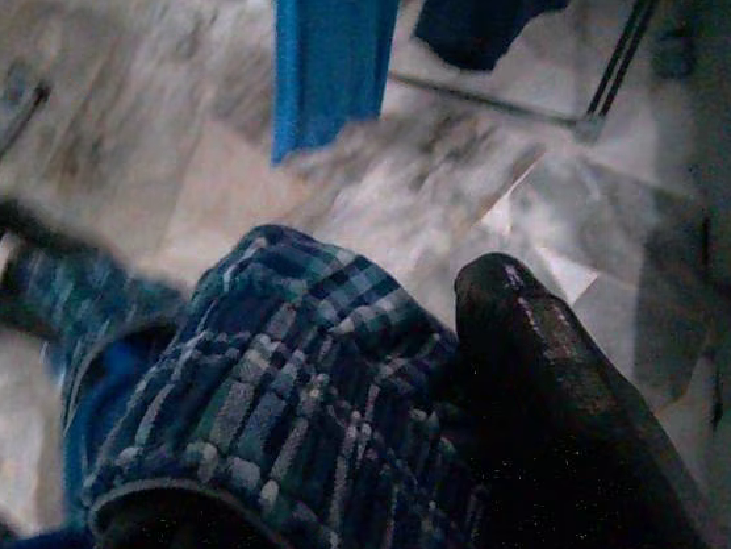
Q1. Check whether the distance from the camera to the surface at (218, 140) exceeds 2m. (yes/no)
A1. no

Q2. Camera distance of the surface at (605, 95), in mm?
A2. roughly 1113mm

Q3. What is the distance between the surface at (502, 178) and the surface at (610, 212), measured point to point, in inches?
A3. roughly 8.8in

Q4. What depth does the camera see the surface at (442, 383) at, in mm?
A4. roughly 83mm

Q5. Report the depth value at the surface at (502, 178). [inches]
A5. roughly 43.9in

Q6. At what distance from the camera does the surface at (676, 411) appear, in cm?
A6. roughly 90.0cm

